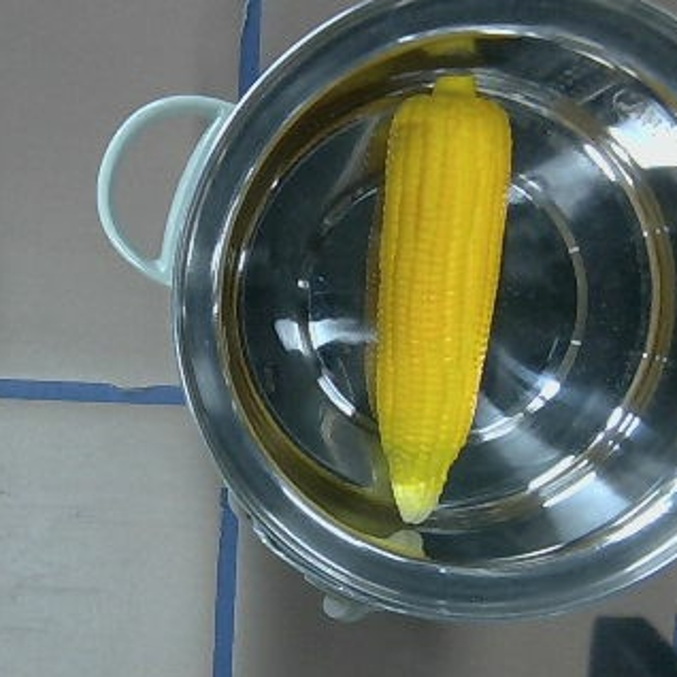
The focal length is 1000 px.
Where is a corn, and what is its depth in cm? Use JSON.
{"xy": [446, 184], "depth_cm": 39.7}
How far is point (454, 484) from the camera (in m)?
0.456
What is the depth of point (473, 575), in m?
0.377
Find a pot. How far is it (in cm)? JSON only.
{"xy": [658, 343], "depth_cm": 41.5}
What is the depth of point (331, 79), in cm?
35.5
